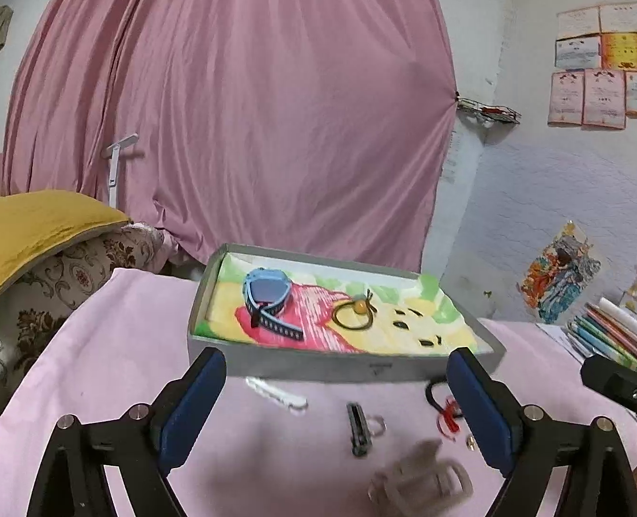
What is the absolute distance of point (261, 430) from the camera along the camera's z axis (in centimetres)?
18.2

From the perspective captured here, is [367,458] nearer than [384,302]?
Yes

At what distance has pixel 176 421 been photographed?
0.215ft

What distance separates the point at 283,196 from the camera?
1261 millimetres

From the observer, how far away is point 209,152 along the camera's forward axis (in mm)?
1138

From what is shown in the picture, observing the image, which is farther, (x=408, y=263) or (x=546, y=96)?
(x=408, y=263)

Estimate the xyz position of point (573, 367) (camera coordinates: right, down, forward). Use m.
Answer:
(0.439, 0.184, 0.333)

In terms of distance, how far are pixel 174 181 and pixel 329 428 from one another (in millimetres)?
1247

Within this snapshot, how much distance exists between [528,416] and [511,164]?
4.677 feet

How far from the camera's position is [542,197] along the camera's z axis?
2.992 ft

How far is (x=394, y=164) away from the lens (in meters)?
1.256

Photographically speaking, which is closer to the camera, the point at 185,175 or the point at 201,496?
the point at 201,496

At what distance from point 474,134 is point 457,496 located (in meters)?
1.574

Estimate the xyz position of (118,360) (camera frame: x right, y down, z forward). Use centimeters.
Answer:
(-17.4, 8.5, 19.7)

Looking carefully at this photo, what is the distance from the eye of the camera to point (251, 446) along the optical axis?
0.546 ft

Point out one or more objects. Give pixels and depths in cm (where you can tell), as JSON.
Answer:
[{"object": "pink-covered bed", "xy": [94, 340], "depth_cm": 20.4}, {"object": "brown hair tie", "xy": [353, 316]}, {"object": "blue watch", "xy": [265, 295], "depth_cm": 32.7}, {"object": "grey tray", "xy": [218, 283], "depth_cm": 36.8}]

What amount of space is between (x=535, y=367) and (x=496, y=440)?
15.58 inches

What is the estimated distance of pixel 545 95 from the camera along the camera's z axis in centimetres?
85.0
